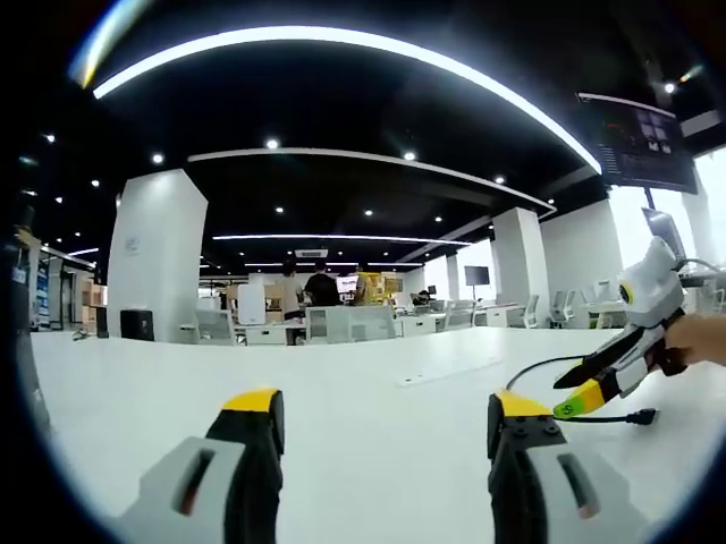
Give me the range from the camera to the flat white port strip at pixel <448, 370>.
around 48.2 cm

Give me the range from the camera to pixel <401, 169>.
around 329.5 cm

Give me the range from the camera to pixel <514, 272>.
around 394.9 cm

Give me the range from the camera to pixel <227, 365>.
around 52.9 cm

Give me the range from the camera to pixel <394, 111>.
around 218.7 cm

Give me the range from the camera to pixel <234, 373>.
around 46.5 cm

